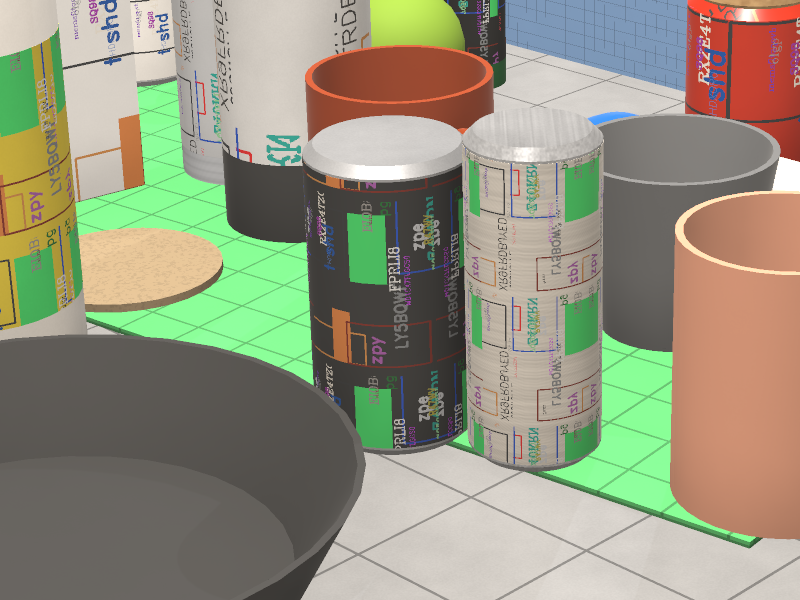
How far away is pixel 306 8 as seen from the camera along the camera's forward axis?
1051 millimetres

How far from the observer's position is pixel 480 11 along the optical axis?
1291 mm

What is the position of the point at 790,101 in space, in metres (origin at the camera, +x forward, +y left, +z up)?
(1.151, -0.200, 0.102)

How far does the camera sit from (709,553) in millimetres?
820

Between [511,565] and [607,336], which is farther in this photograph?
[607,336]

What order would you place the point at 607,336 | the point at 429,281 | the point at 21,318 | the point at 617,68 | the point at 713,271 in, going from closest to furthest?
the point at 713,271
the point at 429,281
the point at 21,318
the point at 607,336
the point at 617,68

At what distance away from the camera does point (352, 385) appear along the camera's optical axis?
880mm

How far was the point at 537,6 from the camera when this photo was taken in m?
1.629

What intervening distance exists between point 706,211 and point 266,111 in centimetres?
29.7

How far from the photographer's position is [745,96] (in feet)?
3.764

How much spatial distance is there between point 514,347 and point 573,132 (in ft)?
0.277

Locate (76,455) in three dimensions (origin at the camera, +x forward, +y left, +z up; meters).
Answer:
(0.896, 0.129, -0.062)

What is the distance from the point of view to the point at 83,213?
1.143 m

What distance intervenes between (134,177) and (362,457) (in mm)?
410

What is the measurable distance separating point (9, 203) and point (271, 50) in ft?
0.652

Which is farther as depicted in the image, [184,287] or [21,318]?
[184,287]

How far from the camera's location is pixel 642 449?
2.919 ft

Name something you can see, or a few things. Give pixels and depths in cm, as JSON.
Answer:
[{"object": "can", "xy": [388, 278], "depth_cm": 85.7}]
